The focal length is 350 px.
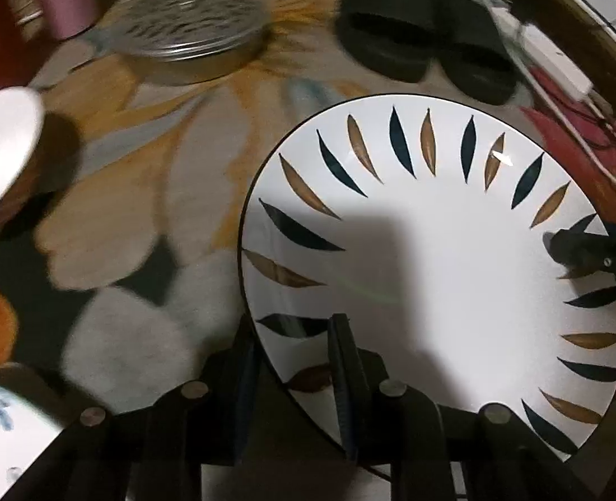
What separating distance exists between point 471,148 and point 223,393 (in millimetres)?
183

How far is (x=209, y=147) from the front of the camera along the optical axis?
216 mm

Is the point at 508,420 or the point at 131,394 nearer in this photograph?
the point at 508,420

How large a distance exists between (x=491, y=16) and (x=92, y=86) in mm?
418

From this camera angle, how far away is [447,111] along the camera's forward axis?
0.178 m

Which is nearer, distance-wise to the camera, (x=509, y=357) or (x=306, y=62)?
(x=509, y=357)

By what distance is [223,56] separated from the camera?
8.75 inches

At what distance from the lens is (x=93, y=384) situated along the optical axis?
152 mm

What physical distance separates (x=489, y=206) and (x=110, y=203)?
23.0 cm

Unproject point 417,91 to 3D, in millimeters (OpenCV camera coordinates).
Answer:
(98, -140, 272)

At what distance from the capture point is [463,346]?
0.148m

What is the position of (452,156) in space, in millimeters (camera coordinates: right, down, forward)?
(85, -54, 184)

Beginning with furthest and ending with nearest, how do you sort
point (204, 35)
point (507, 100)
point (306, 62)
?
point (507, 100), point (306, 62), point (204, 35)

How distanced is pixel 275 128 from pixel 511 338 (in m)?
0.199

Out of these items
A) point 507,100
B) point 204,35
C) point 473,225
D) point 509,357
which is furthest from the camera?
point 507,100

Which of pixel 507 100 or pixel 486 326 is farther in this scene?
pixel 507 100

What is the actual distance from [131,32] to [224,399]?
0.869 ft

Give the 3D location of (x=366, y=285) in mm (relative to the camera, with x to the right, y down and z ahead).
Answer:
(26, 16, 154)

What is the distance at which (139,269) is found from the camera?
0.591 feet

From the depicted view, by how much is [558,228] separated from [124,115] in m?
0.300

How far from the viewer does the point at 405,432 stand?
0.209ft

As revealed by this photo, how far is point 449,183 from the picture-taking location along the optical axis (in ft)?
0.601

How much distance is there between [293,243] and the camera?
5.67 inches
